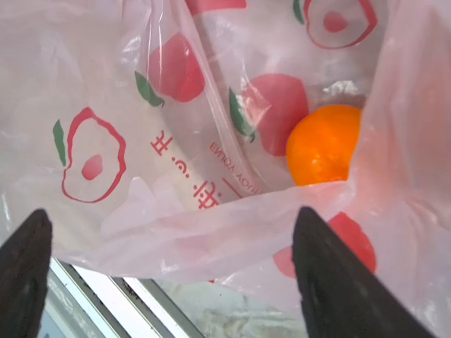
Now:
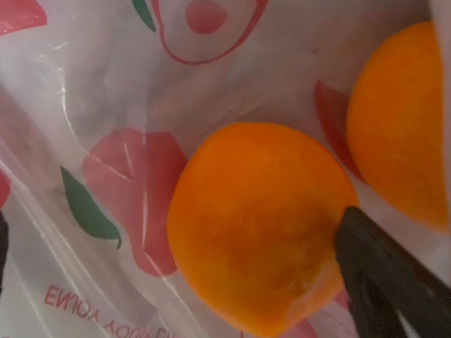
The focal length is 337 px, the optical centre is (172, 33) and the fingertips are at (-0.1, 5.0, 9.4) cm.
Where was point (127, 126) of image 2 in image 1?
[275, 72]
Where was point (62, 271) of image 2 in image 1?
[219, 138]
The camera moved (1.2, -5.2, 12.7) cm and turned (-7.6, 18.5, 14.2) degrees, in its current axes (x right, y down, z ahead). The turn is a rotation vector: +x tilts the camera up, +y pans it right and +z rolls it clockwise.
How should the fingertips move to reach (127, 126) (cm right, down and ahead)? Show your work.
In image 1: (275, 72)
Lens distortion: small
Corrected for the turn = (275, 72) rotated by (7.6, -18.5, -14.2) degrees = (165, 14)
Shift in y = 14 - 126 = -112 px
Pixels from centre = 14 - 33 = -19 px
Depth = (focal length * move down - pixels from centre * move ahead) / shift = (337 * (-5.2) - (-19) * 12.7) / (-112) = (-1752.4 - (-241.3)) / (-112) = -1511.1 / (-112) = 13.5 cm
Right of the camera ≈ -1.8 cm
Down from the camera ≈ 3.5 cm
Offset = (right, down, depth) - fingertips = (-1.8, 3.5, 13.5) - (-0.1, 5.0, 9.4) = (-1.7, -1.5, 4.1) cm
Between the fingers? no
